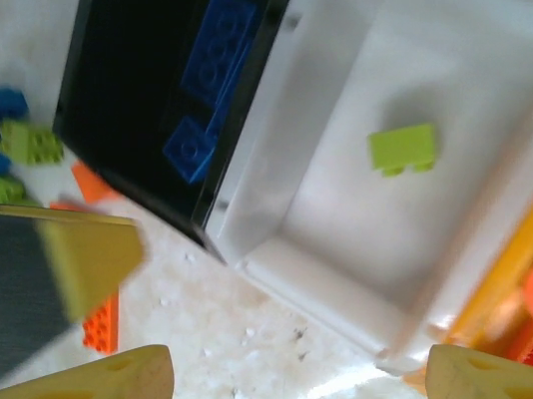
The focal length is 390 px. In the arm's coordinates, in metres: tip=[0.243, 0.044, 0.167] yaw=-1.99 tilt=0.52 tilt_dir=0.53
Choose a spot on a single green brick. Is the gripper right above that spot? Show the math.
Single green brick: pixel (404, 149)
Spot straight below the gripper: (407, 237)
Gap right in the image ≈ 0.001 m
Gap up in the image ≈ 0.051 m
Image right, in the arm's axes = (cos(yaw), sin(yaw)) = (cos(-1.99), sin(-1.99)) = (-0.407, -0.913)
Image up, in the arm's axes = (-sin(yaw), cos(yaw)) = (0.913, -0.407)
Move = gap right × image right + gap up × image up = 0.001 × (-0.407, -0.913) + 0.051 × (0.913, -0.407) = (0.046, -0.022) m
Goal = tip + move = (0.243, 0.044) + (0.046, -0.022) = (0.289, 0.022) m
Distance to move = √(0.046² + (-0.022)²) = 0.051 m
Lined up (within 0.02 m)? 0.051 ≥ 0.02, so no
